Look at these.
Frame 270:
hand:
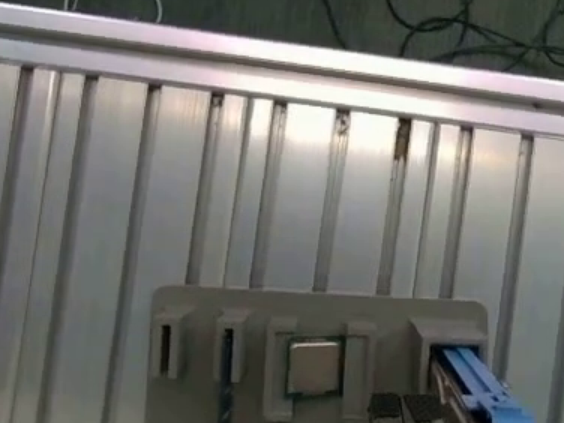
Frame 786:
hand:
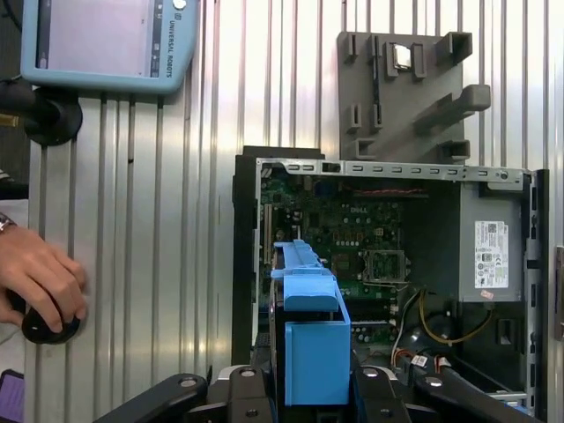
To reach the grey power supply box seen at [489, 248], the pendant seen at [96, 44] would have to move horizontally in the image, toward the right.
